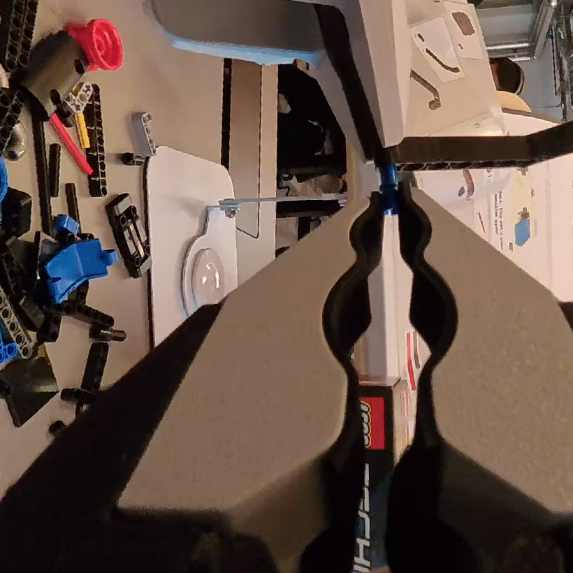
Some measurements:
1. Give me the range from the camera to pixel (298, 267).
104 mm
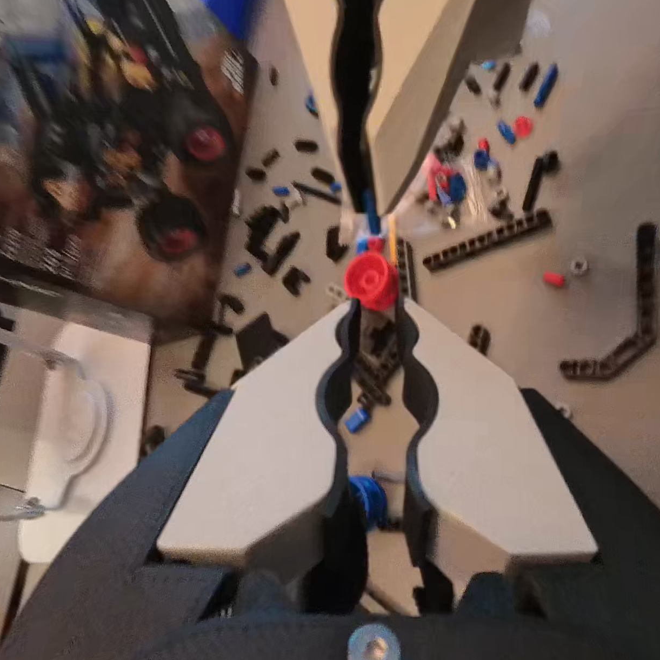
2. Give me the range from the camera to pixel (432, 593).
201 mm
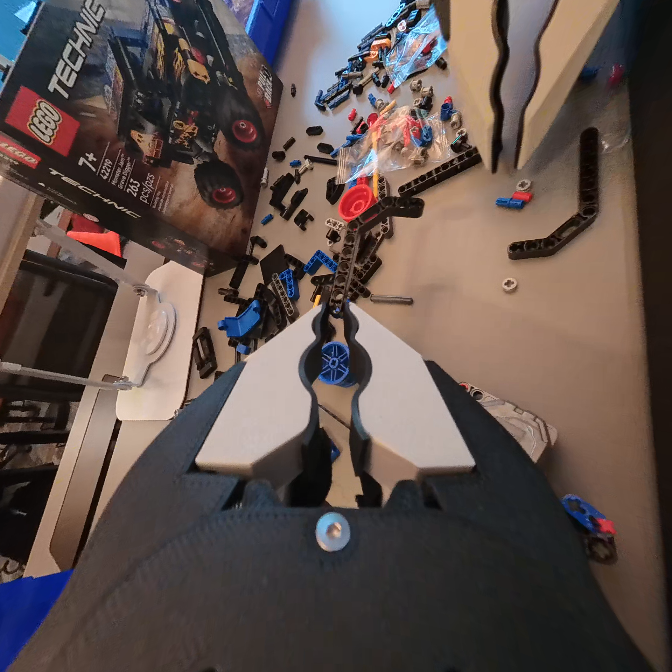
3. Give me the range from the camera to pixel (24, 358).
1014 mm
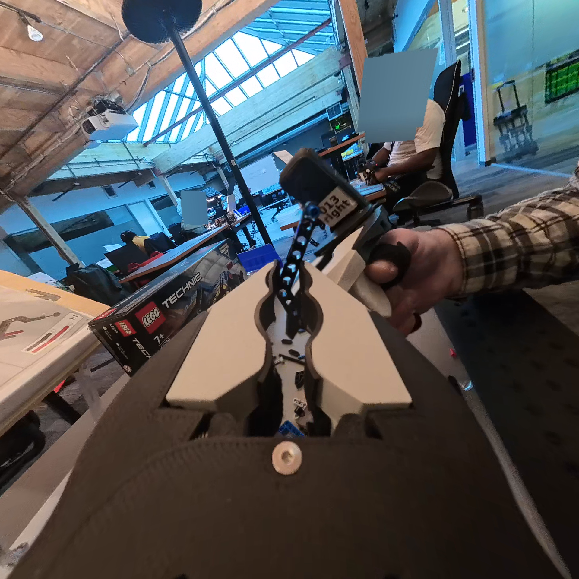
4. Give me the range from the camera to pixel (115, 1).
2815 mm
